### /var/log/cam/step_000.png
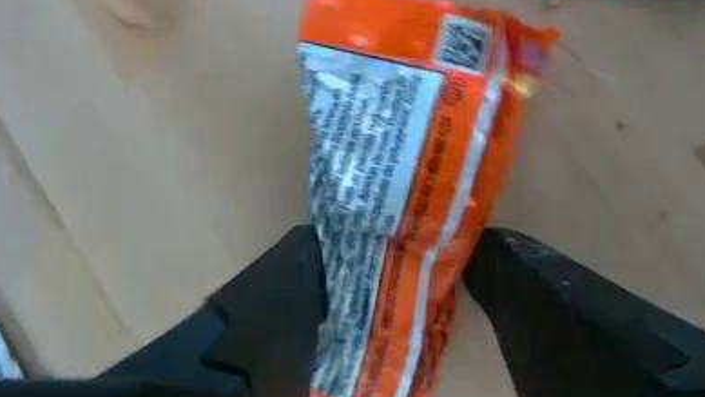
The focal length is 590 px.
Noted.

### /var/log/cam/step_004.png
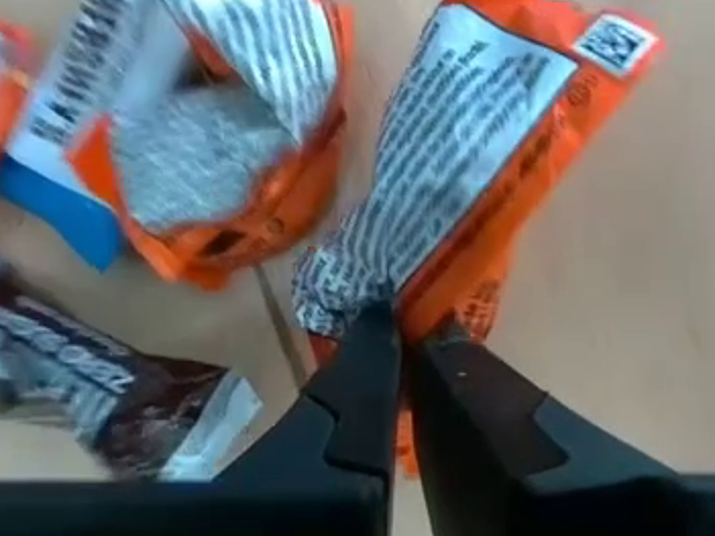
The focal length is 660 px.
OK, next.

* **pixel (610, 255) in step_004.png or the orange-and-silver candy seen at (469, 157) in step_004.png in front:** the orange-and-silver candy seen at (469, 157) in step_004.png
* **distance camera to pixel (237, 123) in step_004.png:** 10.4cm
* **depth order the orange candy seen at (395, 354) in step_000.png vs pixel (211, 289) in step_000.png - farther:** pixel (211, 289) in step_000.png
